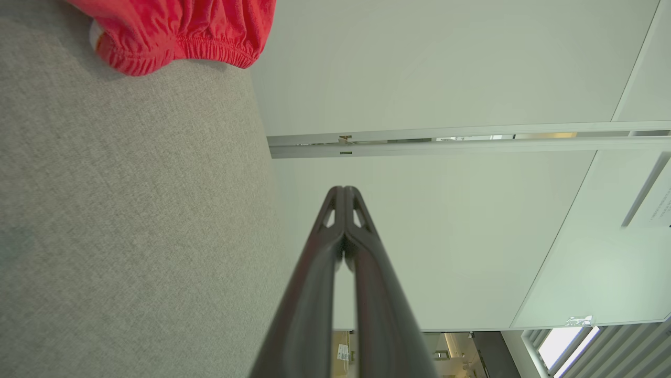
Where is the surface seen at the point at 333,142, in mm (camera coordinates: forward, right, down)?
(758, -8, -111)

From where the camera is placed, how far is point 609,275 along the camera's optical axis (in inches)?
45.14

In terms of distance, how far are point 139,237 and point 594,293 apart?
6.070ft

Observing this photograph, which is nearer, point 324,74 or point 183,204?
point 183,204

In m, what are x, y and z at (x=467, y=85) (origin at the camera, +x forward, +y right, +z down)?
(0.662, 0.342, -0.244)

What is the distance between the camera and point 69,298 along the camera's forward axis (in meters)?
0.13

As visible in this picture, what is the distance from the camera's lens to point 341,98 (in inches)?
27.06

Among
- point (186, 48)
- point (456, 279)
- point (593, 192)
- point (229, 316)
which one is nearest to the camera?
point (186, 48)

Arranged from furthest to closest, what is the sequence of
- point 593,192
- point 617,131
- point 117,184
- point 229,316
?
point 593,192 > point 617,131 > point 229,316 > point 117,184

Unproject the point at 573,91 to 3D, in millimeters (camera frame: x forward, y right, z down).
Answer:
(659, 634, -234)

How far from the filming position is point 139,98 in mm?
172

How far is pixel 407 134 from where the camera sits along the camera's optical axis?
73.8 centimetres

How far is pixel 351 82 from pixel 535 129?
0.56 m

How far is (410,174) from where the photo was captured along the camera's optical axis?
813mm

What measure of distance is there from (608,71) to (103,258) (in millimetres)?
1027

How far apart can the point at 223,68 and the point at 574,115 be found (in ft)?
2.94

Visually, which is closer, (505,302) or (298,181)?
(298,181)

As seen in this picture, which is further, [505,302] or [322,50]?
[505,302]

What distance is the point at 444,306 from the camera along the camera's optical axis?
3.993 ft

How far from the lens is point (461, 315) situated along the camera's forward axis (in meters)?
1.26

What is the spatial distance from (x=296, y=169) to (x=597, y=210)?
1.13 meters

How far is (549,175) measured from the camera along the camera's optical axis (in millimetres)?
822

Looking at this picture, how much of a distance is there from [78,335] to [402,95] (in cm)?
70.5
